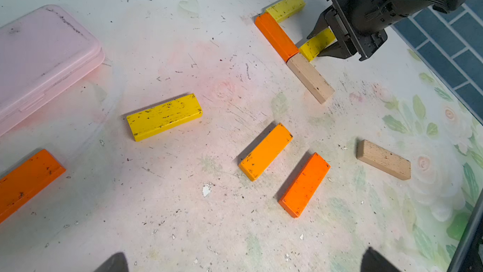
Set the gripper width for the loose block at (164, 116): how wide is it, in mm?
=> around 32mm
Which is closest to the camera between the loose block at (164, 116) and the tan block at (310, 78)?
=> the loose block
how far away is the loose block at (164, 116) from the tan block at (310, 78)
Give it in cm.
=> around 23cm
